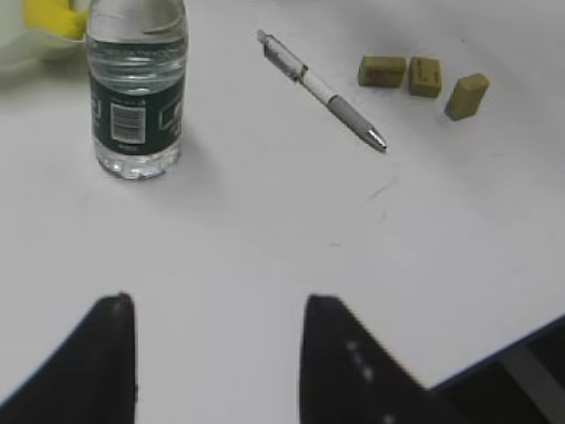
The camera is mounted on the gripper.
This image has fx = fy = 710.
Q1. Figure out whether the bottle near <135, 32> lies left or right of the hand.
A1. Left

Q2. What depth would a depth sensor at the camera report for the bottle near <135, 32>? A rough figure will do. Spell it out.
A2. Thirty-eight centimetres

